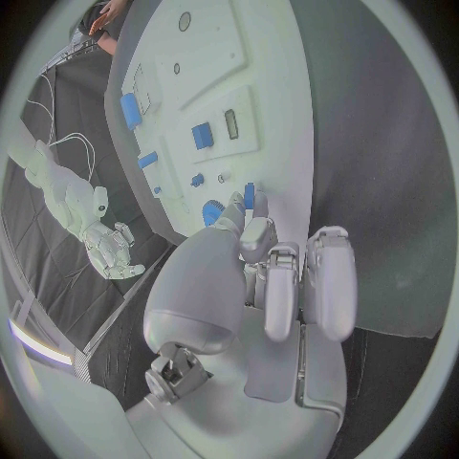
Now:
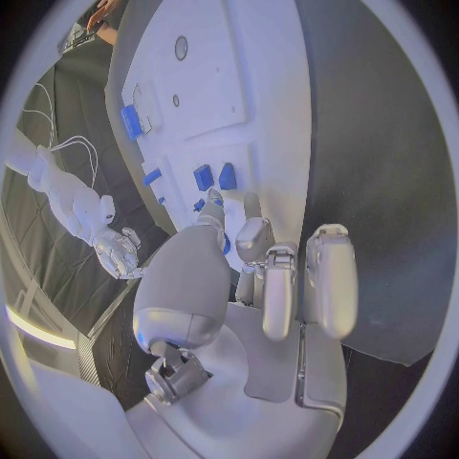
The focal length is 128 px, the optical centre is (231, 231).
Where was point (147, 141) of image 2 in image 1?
[145, 126]
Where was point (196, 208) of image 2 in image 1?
[193, 183]
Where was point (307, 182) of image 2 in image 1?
[312, 110]
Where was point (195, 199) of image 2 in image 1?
[193, 173]
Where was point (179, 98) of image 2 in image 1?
[180, 64]
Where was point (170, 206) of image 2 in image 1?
[166, 196]
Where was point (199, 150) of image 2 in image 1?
[198, 111]
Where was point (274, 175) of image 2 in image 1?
[278, 112]
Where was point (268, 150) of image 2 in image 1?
[269, 88]
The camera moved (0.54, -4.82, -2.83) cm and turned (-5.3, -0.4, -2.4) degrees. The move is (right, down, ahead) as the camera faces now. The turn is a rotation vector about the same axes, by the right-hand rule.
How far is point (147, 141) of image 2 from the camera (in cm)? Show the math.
In image 1: (145, 126)
Lens distortion: too large to triangulate
Depth ≈ 21.9 cm
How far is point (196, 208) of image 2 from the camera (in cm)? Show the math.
In image 1: (193, 183)
Lens distortion: too large to triangulate
Depth ≈ 20.8 cm
